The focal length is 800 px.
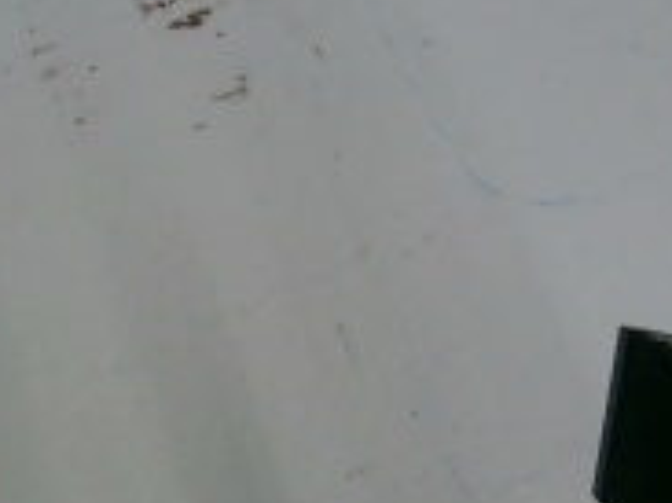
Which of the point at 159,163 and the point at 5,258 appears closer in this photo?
the point at 5,258

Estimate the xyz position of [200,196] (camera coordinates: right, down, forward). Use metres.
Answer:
(-0.046, -0.019, 0.269)

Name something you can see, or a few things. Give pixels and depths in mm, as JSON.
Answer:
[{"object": "white table", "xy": [251, 251], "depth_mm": 264}]

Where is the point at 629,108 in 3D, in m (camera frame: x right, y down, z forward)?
(0.101, -0.050, 0.308)

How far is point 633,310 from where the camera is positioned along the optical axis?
0.277 meters

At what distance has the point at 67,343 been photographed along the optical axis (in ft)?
0.797

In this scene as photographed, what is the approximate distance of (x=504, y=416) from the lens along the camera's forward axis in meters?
0.256

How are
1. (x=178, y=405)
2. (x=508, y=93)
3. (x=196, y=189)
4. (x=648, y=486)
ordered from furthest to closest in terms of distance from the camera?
(x=508, y=93) → (x=196, y=189) → (x=178, y=405) → (x=648, y=486)

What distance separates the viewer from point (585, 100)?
1.003ft

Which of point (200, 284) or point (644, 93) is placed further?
point (644, 93)

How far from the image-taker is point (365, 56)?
29.9 cm

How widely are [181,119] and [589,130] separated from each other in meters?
0.142

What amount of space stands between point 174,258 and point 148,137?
0.151 feet

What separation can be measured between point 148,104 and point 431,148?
9.9cm

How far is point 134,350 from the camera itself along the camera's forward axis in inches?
9.66

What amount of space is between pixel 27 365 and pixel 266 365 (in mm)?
76

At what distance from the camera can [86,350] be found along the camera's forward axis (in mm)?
243

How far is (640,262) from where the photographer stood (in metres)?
0.284
